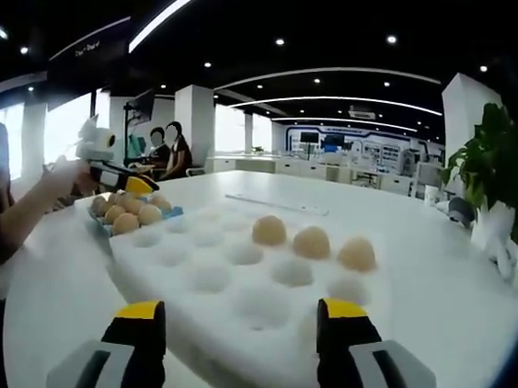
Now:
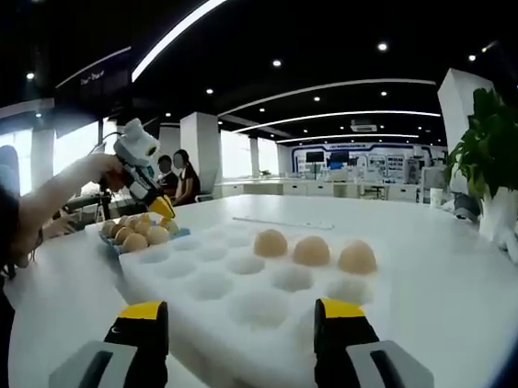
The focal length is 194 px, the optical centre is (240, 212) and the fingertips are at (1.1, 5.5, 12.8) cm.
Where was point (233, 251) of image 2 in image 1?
[229, 236]
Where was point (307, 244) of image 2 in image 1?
[308, 235]
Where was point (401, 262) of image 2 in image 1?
[398, 261]
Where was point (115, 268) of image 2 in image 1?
[106, 249]
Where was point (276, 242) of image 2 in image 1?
[275, 230]
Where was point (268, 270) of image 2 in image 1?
[267, 261]
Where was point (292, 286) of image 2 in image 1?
[292, 280]
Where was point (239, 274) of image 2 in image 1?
[237, 264]
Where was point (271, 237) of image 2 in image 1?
[270, 224]
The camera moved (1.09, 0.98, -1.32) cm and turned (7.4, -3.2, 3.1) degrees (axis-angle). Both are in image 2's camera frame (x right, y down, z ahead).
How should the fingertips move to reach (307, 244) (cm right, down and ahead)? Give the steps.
Same point in image 1: (308, 235)
Lens distortion: small
With the camera's turn undone = (308, 235) rotated by (-7.4, 3.2, -3.1) degrees = (324, 258)
Parallax in x = 324 - 307 = 17 px
Pixels from centre = 324 - 240 = 84 px
Depth = (focal length * move right - pixels from centre * move ahead) / parallax = (194 * 1.09 - 84 * (-1.32)) / 17 = (211.46 - (-110.88)) / 17 = 322.34 / 17 = 19.0 cm
Right of the camera ~ 6.8 cm
Down from the camera ~ 3.3 cm
From the fingertips = (right, down, depth) - fingertips = (6.8, 3.3, 19.0) - (1.1, 5.5, 12.8) = (5.7, -2.2, 6.2) cm
If I closed now, would that point be between the fingertips? no
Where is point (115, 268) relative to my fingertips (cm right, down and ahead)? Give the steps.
Same point in image 1: (106, 249)
Lens distortion: too large to triangulate
Depth by eye ~ 25.6 cm
Right of the camera ~ -20.2 cm
Down from the camera ~ 9.0 cm
From the fingertips = (right, down, depth) - fingertips = (-20.2, 9.0, 25.6) - (1.1, 5.5, 12.8) = (-21.3, 3.5, 12.8) cm
If I closed now, would that point be between the fingertips? no
